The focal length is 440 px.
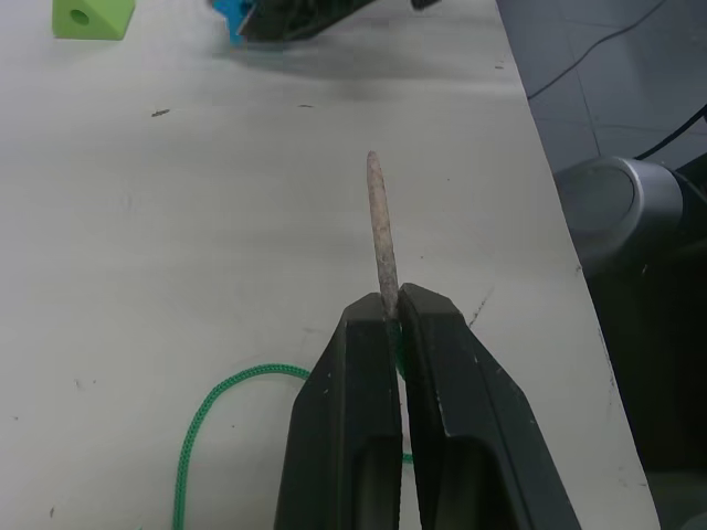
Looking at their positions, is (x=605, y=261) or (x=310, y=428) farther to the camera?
(x=605, y=261)

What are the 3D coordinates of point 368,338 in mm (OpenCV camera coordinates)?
(3, 13, 75)

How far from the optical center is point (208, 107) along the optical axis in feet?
0.62

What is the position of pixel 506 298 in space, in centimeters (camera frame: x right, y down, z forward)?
(5.5, 1.3, 15.4)

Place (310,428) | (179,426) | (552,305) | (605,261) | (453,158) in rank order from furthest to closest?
(605,261)
(453,158)
(552,305)
(179,426)
(310,428)

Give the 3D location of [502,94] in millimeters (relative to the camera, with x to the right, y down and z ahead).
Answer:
(70, -80, 204)

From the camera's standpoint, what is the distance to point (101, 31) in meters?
0.20

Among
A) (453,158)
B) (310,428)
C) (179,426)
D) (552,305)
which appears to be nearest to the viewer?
(310,428)

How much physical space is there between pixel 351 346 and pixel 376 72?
0.17 meters

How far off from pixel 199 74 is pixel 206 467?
16.7 cm

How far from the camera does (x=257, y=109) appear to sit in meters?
0.19

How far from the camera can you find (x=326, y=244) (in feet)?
0.53

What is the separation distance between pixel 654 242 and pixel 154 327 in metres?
0.33

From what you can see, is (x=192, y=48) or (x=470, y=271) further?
(x=192, y=48)

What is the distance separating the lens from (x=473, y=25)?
0.23 m

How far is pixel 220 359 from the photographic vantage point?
139 mm

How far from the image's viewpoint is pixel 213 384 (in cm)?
13.5

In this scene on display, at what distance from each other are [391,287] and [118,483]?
0.10 metres

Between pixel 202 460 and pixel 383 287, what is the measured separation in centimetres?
7.7

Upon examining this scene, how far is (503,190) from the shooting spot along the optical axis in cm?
17.8

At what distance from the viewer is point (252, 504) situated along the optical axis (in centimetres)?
12.2

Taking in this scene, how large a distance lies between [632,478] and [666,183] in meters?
0.26
